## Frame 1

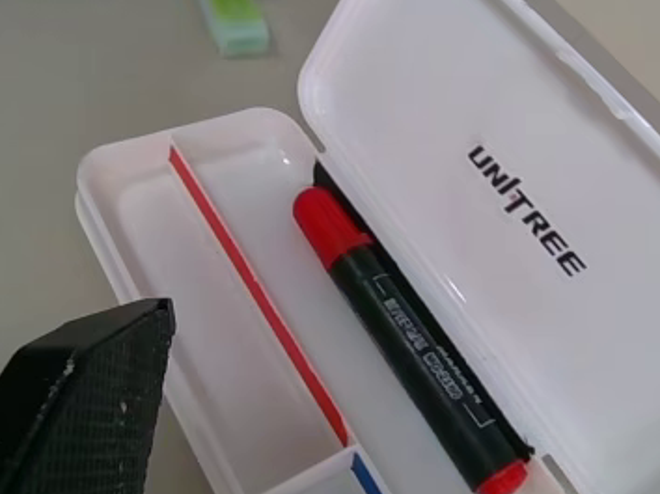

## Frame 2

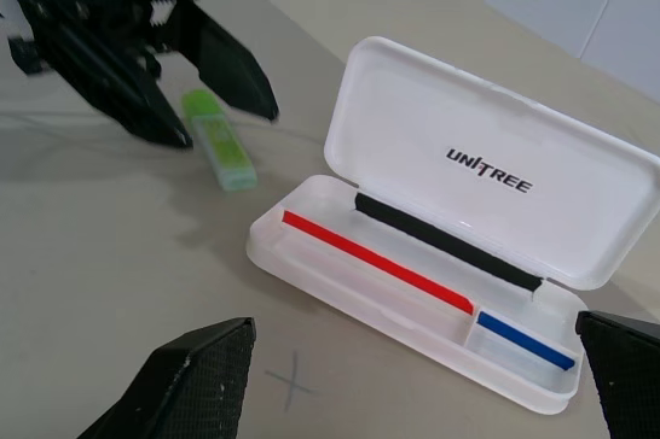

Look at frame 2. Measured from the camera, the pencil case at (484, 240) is 0.33 meters away.
